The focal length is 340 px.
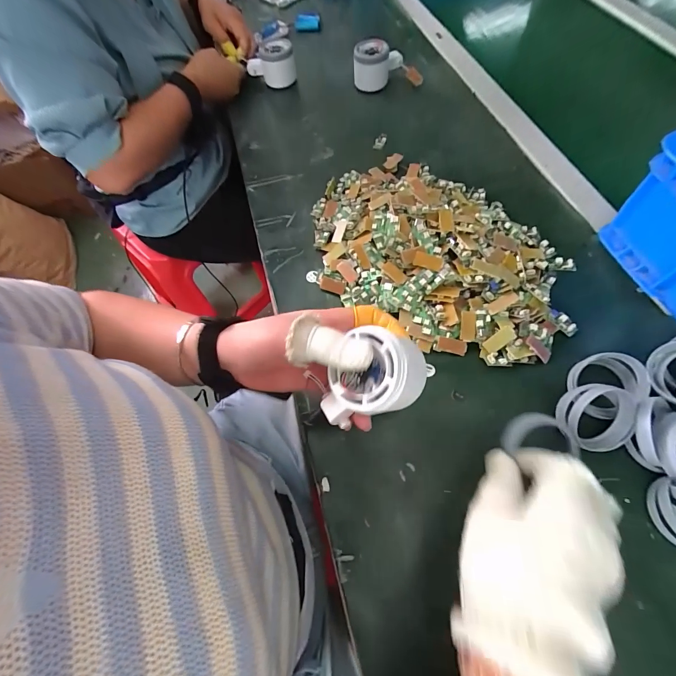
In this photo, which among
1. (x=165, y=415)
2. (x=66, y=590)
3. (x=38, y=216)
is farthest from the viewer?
(x=38, y=216)

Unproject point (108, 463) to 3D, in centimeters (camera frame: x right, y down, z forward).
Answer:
(-12.5, 6.8, 18.6)

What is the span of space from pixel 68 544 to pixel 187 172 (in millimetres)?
713

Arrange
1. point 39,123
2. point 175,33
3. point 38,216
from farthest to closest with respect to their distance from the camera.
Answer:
point 38,216
point 175,33
point 39,123

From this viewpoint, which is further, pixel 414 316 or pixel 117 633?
pixel 414 316

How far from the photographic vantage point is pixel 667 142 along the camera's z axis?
32.6 centimetres

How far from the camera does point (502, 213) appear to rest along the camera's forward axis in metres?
0.433

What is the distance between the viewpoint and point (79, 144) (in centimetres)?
47.6

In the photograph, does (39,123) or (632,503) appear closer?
(632,503)

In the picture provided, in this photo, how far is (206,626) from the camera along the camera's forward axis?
17.0 cm

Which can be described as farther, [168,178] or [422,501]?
[168,178]

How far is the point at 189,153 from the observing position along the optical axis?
0.704 m

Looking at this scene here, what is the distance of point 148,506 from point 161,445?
3.4 cm

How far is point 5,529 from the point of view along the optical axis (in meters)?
0.149

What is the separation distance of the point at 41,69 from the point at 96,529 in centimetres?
58.9

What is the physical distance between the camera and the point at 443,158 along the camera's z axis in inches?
20.88

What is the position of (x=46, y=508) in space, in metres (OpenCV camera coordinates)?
(-0.138, 0.080, 0.162)

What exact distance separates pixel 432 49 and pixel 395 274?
599 millimetres

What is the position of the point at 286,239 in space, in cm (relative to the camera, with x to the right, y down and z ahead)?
(-6.8, -13.0, 45.3)

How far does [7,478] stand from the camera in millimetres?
157

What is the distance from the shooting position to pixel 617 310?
38.3 cm

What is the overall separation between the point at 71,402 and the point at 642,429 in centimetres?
42.9

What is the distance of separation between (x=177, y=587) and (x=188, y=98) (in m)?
0.670
